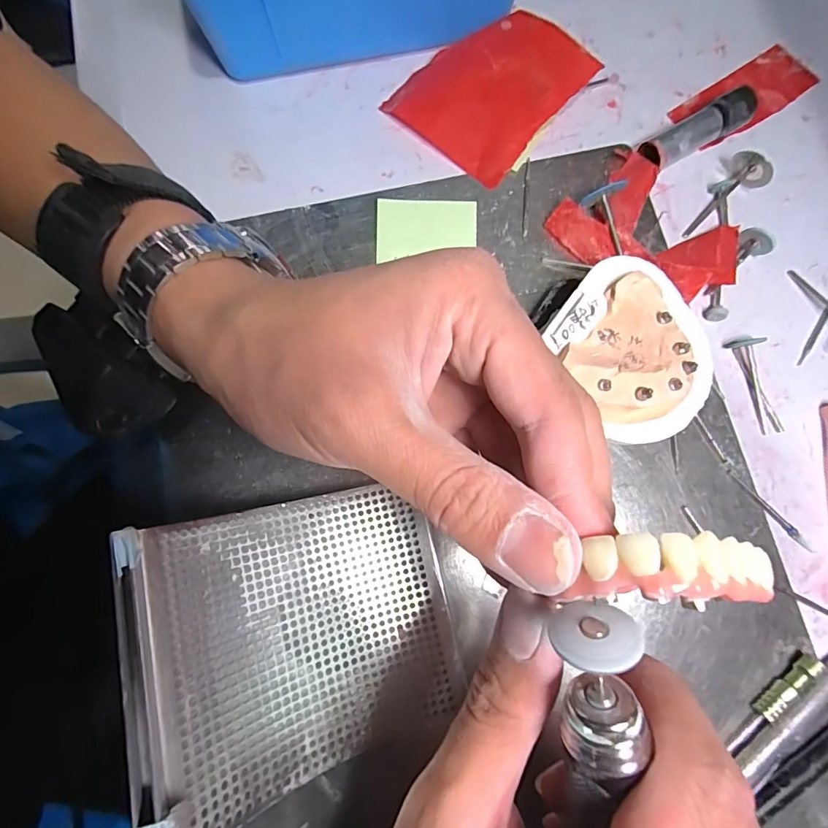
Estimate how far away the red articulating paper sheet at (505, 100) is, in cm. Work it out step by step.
Edge pixels: (552, 22), (437, 151)
Actual size ≈ 9.0 cm
Size in the image = √((552 - 437)² + (151 - 22)²) = 173 px
Focal length ≈ 440 px
Depth = focal length × actual size / size in the image = 440 × 9.0 / 173 = 22.9 cm
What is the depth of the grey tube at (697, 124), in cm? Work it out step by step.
Edge pixels: (648, 160), (755, 96)
Actual size ≈ 6.4 cm
Size in the image = √((755 - 648)² + (160 - 96)²) = 125 px
Depth = focal length × actual size / size in the image = 440 × 6.4 / 125 = 22.5 cm
